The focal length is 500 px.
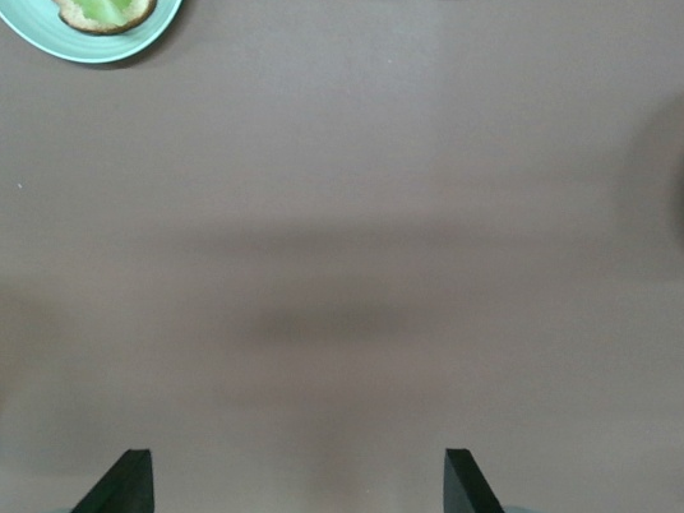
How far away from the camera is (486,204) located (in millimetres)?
524

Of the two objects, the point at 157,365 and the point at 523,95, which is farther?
the point at 157,365

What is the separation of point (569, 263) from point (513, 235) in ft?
0.23

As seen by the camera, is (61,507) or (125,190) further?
(61,507)

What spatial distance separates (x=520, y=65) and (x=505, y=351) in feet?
1.00

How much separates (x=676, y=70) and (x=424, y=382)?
1.345ft

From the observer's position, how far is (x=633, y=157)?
0.51m

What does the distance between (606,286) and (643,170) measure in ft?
0.42

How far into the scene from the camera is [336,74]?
48.9 centimetres

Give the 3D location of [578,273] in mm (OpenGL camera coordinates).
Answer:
(259, -19, -545)

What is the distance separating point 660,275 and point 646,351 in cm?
9.2

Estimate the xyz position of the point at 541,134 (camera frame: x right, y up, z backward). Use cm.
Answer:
(20.1, 12.3, -50.6)

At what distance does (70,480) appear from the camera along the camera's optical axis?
0.61 m

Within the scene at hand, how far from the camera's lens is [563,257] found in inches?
21.23

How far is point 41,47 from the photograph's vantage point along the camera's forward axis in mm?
455

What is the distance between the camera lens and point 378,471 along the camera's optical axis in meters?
0.61

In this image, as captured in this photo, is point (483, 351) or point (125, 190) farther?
point (483, 351)

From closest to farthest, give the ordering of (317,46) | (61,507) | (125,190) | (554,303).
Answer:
(317,46) → (125,190) → (554,303) → (61,507)

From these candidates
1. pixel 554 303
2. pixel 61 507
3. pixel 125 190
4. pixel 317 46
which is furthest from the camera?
pixel 61 507

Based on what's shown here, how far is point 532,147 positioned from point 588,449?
37.7 centimetres

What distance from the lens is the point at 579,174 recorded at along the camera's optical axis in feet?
1.70

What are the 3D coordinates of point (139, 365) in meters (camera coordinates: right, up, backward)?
(-0.237, -0.128, -0.568)

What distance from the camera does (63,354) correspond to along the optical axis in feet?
1.85
